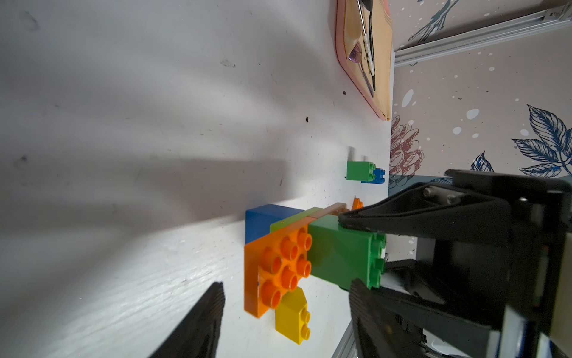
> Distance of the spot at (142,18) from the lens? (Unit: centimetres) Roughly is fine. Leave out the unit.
10
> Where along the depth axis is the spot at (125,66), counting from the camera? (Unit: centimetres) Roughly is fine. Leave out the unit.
10
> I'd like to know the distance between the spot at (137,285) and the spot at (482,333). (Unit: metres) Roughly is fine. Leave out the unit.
0.18
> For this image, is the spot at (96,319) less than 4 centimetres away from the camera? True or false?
false
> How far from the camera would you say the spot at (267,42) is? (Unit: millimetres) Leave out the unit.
177
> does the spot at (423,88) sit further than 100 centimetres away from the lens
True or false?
false
